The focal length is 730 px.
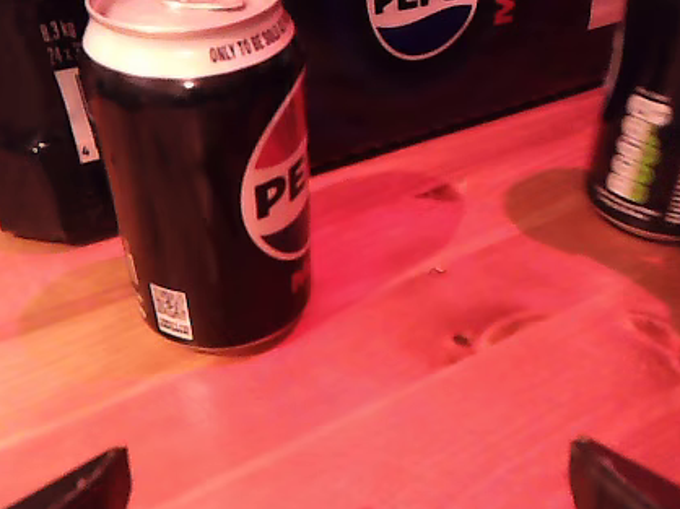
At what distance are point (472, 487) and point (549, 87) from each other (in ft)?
0.825

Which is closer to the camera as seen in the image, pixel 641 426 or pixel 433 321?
pixel 641 426

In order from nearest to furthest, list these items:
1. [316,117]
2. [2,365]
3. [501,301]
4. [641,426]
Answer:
[641,426] → [2,365] → [501,301] → [316,117]

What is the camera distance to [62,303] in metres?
0.278

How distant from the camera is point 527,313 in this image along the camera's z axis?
10.79 inches

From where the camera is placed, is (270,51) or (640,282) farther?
(640,282)

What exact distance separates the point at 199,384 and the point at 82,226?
0.319 ft

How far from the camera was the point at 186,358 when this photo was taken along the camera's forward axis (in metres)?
0.255

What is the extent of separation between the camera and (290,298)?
0.252 meters

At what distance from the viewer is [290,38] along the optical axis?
21.1 centimetres

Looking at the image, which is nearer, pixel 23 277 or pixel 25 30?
pixel 25 30

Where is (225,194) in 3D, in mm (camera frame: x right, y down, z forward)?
(-33, -17, 212)

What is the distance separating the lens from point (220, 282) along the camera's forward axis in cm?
23.1

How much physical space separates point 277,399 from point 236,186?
74mm

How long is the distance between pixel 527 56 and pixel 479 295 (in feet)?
0.505

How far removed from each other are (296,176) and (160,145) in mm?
44

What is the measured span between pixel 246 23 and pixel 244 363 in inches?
4.47

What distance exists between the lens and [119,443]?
226 millimetres

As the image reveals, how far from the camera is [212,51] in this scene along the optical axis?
0.635 feet

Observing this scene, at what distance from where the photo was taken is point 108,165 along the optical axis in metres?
0.221

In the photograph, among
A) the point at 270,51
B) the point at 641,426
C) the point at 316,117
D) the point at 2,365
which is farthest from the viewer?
the point at 316,117

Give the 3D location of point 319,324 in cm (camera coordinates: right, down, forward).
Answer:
(-0.7, 2.6, 26.9)

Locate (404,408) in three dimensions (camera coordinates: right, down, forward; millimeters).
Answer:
(21, 50, 237)
